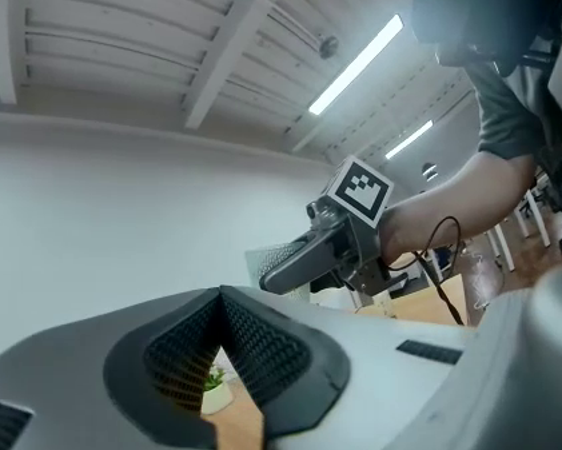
> Between the spot at x=96, y=30 and the spot at x=353, y=147, how far is it?
[A] 3.77 m
[B] 7.99 m
[C] 16.93 m
[D] 1.78 m
A
> Which is the closer of the two, the spot at x=353, y=147 or the spot at x=297, y=208?
[A] the spot at x=297, y=208
[B] the spot at x=353, y=147
A
> Give me the depth of the spot at x=96, y=30.
[A] 0.53 m
[B] 1.08 m
A
> Find the distance between the spot at x=294, y=120 and the camera.
[A] 2.41 m
[B] 4.64 m
[C] 1.26 m
A
> Judging from the image, how far is the spot at x=297, y=208 from the spot at x=191, y=110?
[A] 0.92 m
[B] 0.34 m
[C] 0.56 m
[D] 1.53 m
D
> how far away is the spot at x=190, y=59 from the spot at x=82, y=187
[A] 1.29 m
[B] 0.87 m
[C] 1.90 m
[D] 0.59 m
A
> I'm trying to tell which is farther from the camera, the spot at x=82, y=187 or the spot at x=190, y=59.
[A] the spot at x=82, y=187
[B] the spot at x=190, y=59
B
